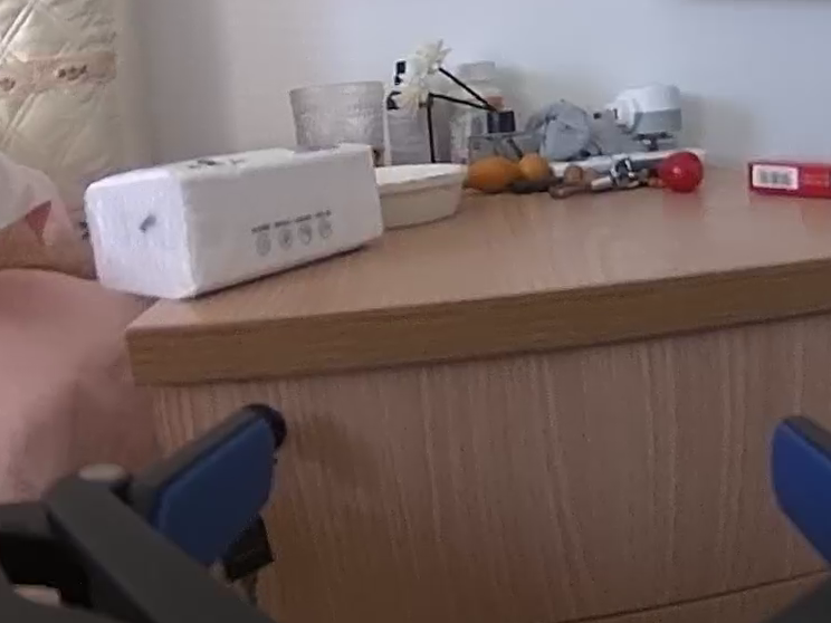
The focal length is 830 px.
Operator: A vertical partition drawn in the image halfway between the red ball and the white tissue pack at column 187, row 228 splits the picture in two. Which part holds the red ball: right or left?
Robot: right
Operator: From this camera angle, which side of the red ball should you search to find the white tissue pack at column 187, row 228: left or right?
Robot: left
Operator: Turning the image 90 degrees counterclockwise, in which half would the red cigarette pack at column 775, row 178 land, top or bottom?
Robot: top
